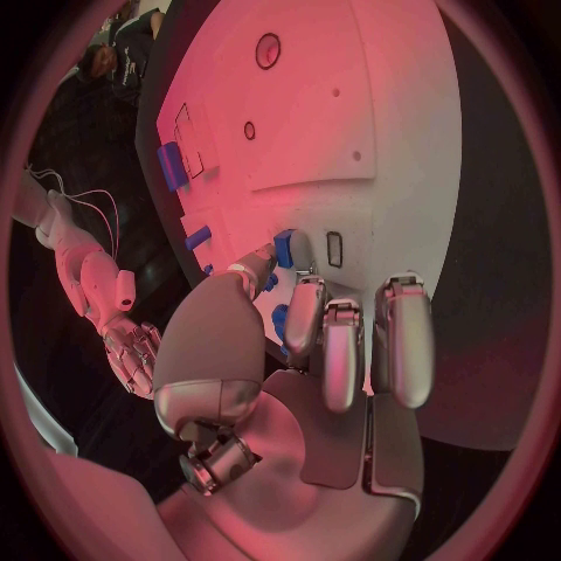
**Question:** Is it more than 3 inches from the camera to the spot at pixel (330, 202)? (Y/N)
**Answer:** Y

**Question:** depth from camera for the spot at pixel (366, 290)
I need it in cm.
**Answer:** I'd estimate 12.5 centimetres.

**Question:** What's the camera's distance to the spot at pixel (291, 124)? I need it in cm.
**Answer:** Approximately 9.1 centimetres.

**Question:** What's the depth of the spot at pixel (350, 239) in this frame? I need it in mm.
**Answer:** The depth is 111 millimetres.

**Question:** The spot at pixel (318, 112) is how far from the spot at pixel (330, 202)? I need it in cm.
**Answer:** Around 5.1 centimetres, point to point.

